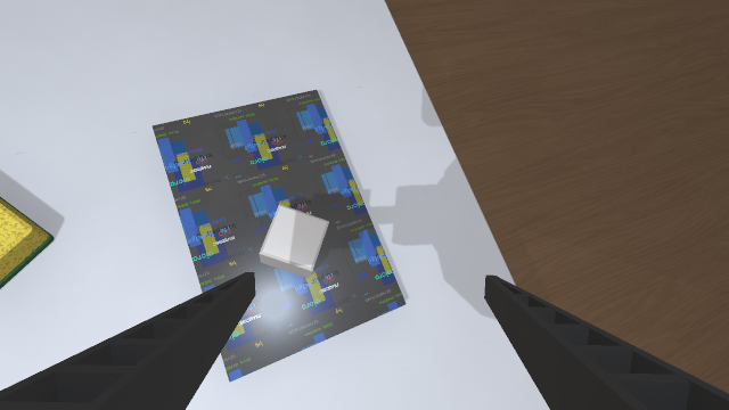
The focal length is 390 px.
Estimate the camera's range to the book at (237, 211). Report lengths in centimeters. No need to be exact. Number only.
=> 27
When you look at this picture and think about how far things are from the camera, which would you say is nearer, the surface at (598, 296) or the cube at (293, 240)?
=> cube at (293, 240)
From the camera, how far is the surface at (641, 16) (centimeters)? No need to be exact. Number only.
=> 198
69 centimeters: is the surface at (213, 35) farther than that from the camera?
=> Nope
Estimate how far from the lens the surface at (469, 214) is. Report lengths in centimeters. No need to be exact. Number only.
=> 32
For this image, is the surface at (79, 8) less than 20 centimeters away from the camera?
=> Nope
